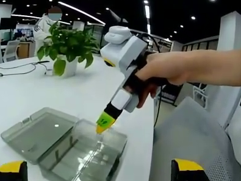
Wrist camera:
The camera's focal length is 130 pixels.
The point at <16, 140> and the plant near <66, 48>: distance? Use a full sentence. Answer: A string stretched from the point at <16, 140> to the plant near <66, 48> would measure 52.6 centimeters.
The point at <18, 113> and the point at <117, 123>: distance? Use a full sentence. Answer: A string stretched from the point at <18, 113> to the point at <117, 123> would measure 31.0 centimeters.
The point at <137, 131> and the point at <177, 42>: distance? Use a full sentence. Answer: A string stretched from the point at <137, 131> to the point at <177, 42> would measure 620.7 centimeters.
